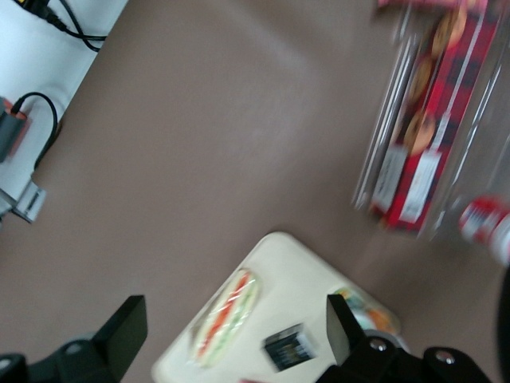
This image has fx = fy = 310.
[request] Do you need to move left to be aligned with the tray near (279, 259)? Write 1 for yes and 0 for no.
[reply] 0
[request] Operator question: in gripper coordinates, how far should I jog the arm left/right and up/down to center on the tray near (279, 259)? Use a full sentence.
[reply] In gripper coordinates, pointing the fingers straight at the tray near (279, 259) calls for a shift of 4.1 centimetres right and 9.9 centimetres down.
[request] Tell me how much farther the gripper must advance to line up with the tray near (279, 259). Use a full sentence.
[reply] The forward offset of the tray near (279, 259) from the gripper's fingertips along the tool axis is 33.1 centimetres.
